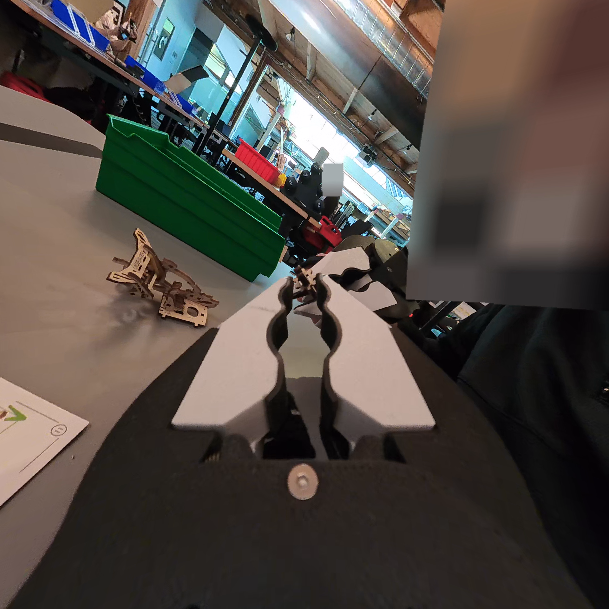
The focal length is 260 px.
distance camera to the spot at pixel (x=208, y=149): 487cm.
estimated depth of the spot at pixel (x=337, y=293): 11cm.
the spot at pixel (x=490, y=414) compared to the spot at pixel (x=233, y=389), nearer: The spot at pixel (x=233, y=389).
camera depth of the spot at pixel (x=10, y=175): 28cm.
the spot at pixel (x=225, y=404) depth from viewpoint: 7cm.
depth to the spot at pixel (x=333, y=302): 11cm.
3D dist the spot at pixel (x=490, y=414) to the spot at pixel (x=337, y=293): 24cm.
